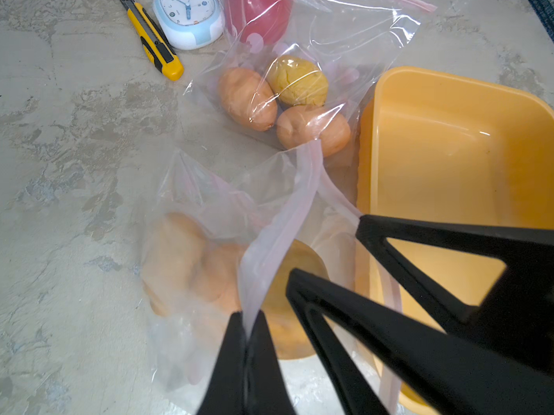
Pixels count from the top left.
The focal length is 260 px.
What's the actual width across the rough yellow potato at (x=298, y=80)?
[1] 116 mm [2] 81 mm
2
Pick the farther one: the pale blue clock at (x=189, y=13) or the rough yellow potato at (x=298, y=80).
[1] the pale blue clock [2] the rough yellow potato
1
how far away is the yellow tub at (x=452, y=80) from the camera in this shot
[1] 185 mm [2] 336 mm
2
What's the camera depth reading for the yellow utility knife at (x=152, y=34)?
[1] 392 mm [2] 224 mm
1
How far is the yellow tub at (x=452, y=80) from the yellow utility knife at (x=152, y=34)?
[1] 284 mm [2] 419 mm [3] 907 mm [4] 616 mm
2
